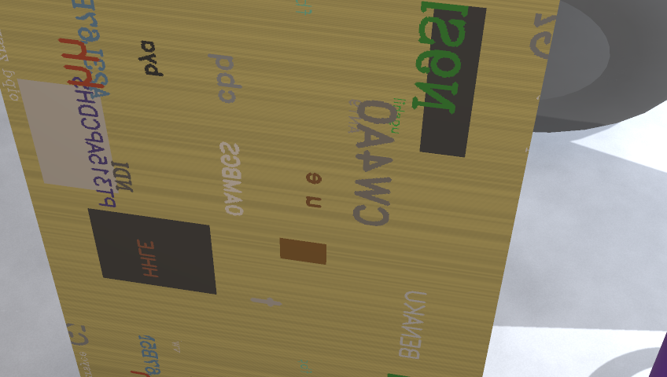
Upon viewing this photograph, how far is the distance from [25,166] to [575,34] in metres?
0.47

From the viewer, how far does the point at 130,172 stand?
1.130ft

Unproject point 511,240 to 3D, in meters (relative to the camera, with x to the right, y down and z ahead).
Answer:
(0.103, 0.030, 0.539)

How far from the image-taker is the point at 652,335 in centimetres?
48.9

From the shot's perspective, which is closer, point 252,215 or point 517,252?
point 252,215

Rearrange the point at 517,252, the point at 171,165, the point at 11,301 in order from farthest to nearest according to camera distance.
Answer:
the point at 517,252, the point at 11,301, the point at 171,165

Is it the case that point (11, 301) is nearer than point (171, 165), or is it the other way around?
point (171, 165)

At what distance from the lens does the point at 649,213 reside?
1.832 ft

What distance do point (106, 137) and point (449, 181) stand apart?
12.4 cm

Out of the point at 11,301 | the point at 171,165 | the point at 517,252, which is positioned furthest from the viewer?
the point at 517,252

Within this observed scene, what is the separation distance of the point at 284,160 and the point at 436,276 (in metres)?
0.07

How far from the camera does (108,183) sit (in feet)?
1.15

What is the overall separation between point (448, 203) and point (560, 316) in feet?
0.66

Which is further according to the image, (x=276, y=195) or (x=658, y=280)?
(x=658, y=280)

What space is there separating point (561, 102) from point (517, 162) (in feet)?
1.10

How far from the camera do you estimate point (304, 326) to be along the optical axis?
386 millimetres

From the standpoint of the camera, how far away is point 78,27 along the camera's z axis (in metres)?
0.30

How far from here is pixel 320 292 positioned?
37.0 centimetres

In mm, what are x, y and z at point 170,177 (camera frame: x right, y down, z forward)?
(-60, -4, 342)

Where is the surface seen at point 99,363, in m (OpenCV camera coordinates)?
(-0.109, 0.081, 0.431)

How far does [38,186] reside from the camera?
0.36 meters

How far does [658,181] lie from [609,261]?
0.272 ft

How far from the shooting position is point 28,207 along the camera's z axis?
21.79 inches
